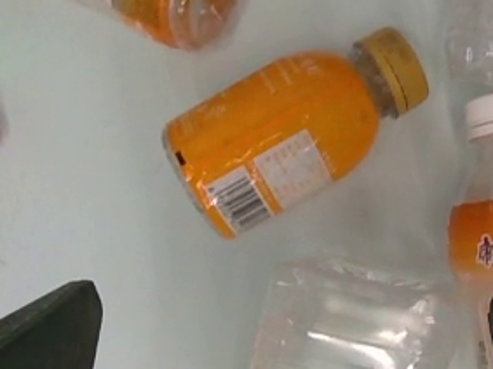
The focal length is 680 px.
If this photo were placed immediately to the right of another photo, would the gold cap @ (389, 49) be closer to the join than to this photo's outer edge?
No.
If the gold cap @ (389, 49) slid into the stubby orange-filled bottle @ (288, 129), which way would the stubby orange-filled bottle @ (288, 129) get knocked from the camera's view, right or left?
Left.
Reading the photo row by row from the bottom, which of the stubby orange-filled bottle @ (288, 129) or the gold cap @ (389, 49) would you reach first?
The stubby orange-filled bottle.
